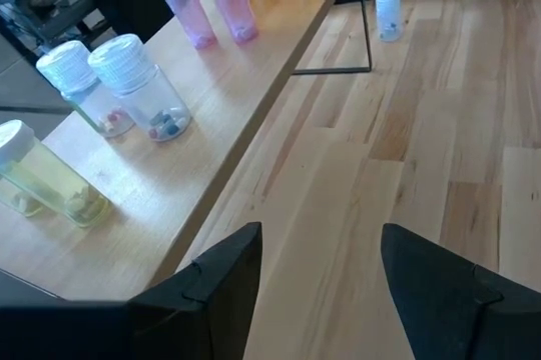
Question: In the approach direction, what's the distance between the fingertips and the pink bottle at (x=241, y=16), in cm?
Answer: 20.2 cm.

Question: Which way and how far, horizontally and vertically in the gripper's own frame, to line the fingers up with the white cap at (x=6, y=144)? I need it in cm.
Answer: The alignment correction needed for the white cap at (x=6, y=144) in the tool frame is 14.2 cm to the left and 2.2 cm up.

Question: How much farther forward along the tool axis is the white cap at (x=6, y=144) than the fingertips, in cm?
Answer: Roughly 4.4 cm.

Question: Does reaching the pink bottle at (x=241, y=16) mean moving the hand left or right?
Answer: Left!

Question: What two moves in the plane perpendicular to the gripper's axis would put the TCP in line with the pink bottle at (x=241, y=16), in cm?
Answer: You'd move 5.8 cm to the left and 9.4 cm up.

